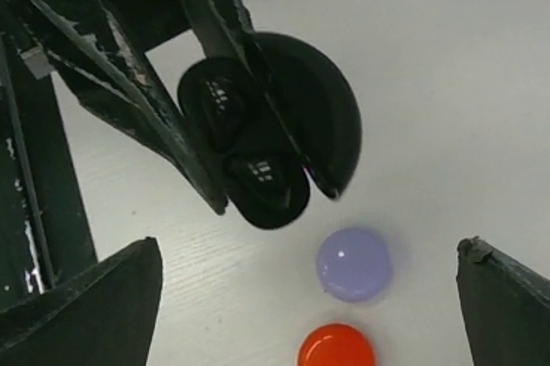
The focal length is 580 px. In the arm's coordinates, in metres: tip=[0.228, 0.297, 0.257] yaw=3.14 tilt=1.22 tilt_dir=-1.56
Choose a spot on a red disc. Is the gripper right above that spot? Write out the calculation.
Red disc: at (337, 357)
Spot straight below the gripper: (327, 330)
Offset right in the picture ≈ 0.007 m
Offset up in the picture ≈ -0.016 m
Picture right, in the arm's axes = (cos(yaw), sin(yaw)) = (cos(3.14), sin(3.14)) = (-1.000, 0.002)
Picture up, in the arm's axes = (-sin(yaw), cos(yaw)) = (-0.002, -1.000)
Move = offset right × picture right + offset up × picture up = 0.007 × (-1.000, 0.002) + (-0.016) × (-0.002, -1.000) = (-0.007, 0.016) m
New position = tip + move = (0.228, 0.297) + (-0.007, 0.016) = (0.221, 0.313) m
Distance to move = √((-0.007)² + 0.016²) = 0.017 m
Lined up (within 0.02 m)? 0.017 < 0.02, so yes
